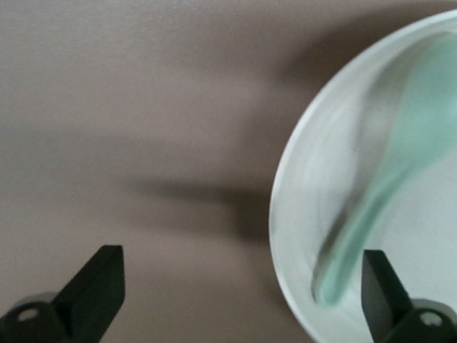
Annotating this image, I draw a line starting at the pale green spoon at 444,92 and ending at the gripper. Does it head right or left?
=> left
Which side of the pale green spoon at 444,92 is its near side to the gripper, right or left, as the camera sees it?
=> left
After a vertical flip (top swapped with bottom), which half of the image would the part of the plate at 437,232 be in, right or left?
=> right
